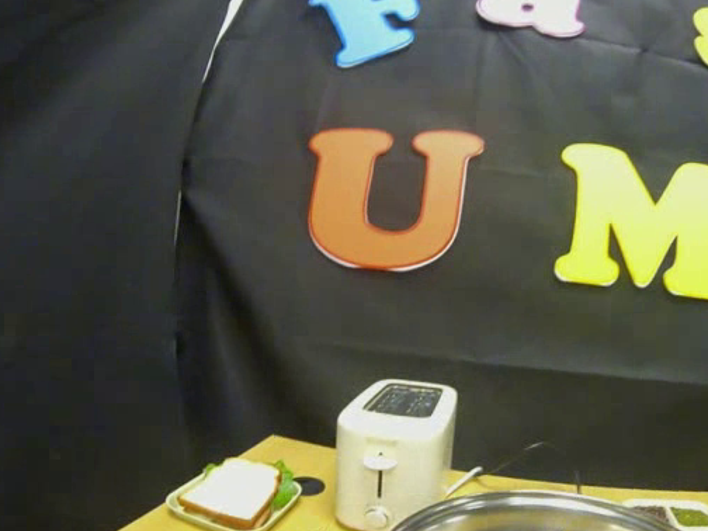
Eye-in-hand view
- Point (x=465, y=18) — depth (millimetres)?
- ~781 millimetres
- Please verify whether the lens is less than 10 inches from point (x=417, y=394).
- no
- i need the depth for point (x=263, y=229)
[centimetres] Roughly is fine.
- ~82 centimetres
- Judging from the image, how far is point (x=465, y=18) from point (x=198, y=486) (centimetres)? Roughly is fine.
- ~101 centimetres
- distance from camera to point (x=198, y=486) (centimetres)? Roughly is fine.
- ~46 centimetres
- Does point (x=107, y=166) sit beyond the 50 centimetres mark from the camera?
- yes
